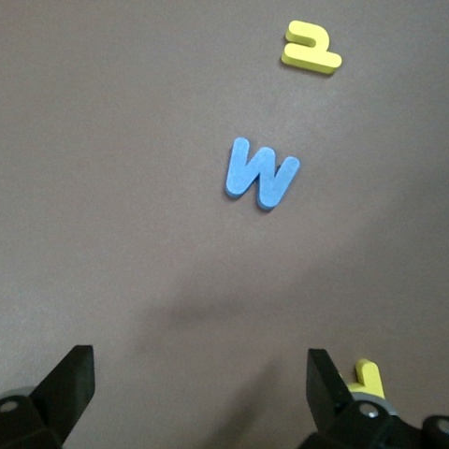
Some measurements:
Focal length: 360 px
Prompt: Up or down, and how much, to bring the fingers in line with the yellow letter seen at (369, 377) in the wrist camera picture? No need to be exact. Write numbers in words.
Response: down by eighteen millimetres

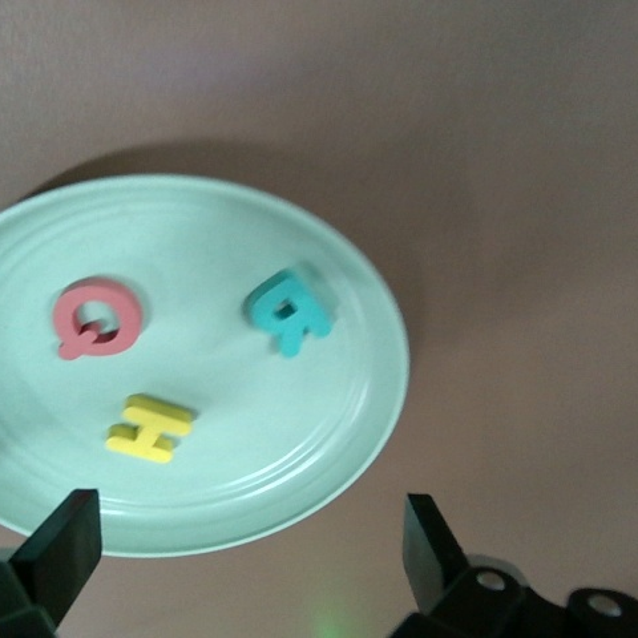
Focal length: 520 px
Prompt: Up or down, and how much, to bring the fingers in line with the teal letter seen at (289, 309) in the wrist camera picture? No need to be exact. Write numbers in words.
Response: up by sixty-four millimetres

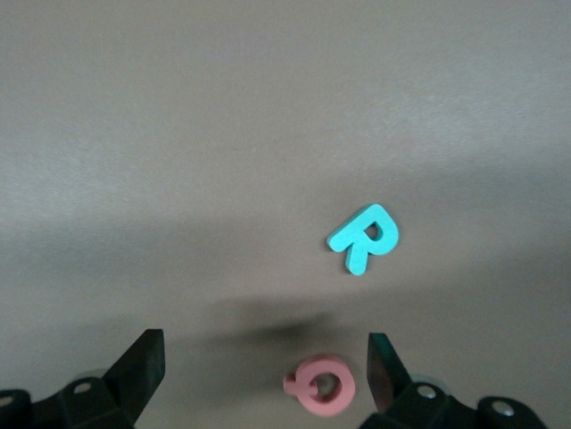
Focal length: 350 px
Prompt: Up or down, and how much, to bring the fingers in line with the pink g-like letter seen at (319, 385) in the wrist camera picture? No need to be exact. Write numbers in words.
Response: down by thirty-four millimetres

